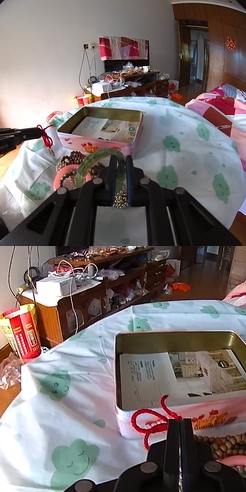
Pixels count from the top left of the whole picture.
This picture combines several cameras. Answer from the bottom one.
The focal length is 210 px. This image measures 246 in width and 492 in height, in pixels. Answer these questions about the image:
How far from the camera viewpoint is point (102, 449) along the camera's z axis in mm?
206

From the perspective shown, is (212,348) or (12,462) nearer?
(12,462)

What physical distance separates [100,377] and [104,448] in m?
0.112

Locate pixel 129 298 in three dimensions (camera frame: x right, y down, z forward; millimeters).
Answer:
(35, -598, 1730)

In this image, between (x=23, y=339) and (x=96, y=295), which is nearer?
(x=23, y=339)

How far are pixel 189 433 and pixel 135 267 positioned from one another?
6.034ft

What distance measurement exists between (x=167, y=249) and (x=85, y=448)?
2.983 meters

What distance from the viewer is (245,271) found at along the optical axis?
7.978 ft

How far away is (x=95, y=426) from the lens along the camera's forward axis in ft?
0.758

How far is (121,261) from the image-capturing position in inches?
65.95

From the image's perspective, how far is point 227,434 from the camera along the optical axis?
214 millimetres

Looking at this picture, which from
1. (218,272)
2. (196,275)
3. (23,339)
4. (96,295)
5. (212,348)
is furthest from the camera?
(218,272)

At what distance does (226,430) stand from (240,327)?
27.2 centimetres

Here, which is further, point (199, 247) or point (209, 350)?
point (199, 247)

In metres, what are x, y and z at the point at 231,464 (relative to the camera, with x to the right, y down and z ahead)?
(0.099, 0.094, 0.167)

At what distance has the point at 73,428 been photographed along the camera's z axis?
222 mm

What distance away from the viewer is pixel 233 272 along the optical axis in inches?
101.36

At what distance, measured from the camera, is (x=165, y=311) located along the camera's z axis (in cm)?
44.3

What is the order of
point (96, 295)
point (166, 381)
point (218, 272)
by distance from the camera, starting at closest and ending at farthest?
point (166, 381)
point (96, 295)
point (218, 272)

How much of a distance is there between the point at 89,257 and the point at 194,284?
5.911 feet

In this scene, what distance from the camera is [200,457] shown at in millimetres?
81

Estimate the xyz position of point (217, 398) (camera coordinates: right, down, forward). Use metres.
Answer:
(0.124, 0.040, 0.255)

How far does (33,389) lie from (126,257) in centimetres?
172.1
